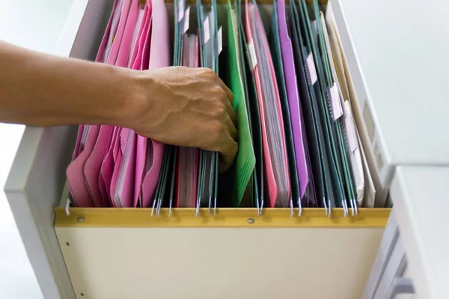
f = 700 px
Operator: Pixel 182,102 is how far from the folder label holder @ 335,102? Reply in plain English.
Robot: distance from the folder label holder @ 335,102 to pixel 182,102 is roughly 17.5 centimetres
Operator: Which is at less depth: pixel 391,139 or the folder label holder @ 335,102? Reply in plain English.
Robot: Of the two, pixel 391,139 and the folder label holder @ 335,102, the one nearest the camera is pixel 391,139.
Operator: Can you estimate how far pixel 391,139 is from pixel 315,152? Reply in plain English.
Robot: Pixel 315,152 and pixel 391,139 sit about 13.3 centimetres from each other.
